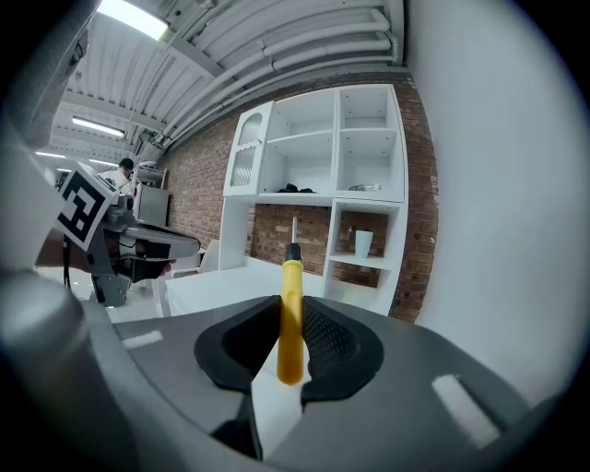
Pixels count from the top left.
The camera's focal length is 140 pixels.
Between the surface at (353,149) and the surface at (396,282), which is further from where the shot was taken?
The surface at (353,149).
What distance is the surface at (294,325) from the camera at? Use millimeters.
Roughly 98 millimetres.
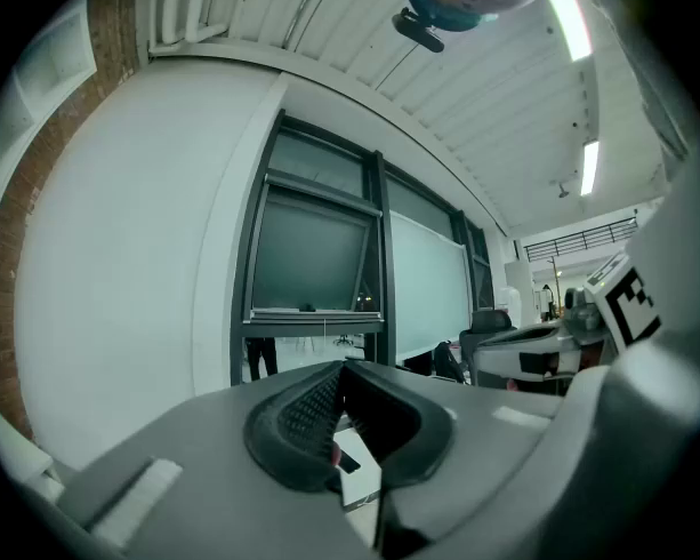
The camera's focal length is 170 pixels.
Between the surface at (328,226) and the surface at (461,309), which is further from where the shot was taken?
The surface at (461,309).
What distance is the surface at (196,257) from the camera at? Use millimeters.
Roughly 445 millimetres.
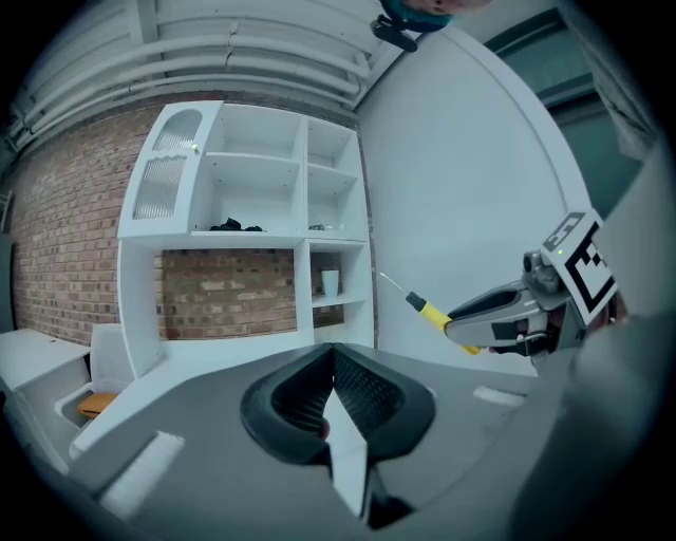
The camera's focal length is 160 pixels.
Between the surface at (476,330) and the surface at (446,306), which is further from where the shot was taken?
The surface at (446,306).
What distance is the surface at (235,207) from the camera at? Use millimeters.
Roughly 685 millimetres.
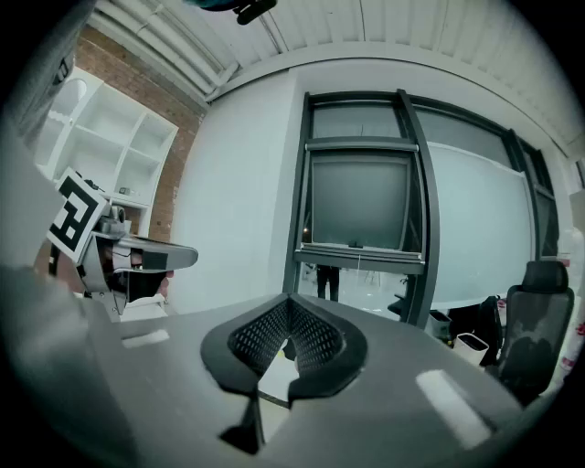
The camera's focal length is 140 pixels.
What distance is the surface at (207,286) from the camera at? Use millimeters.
Roughly 847 millimetres.
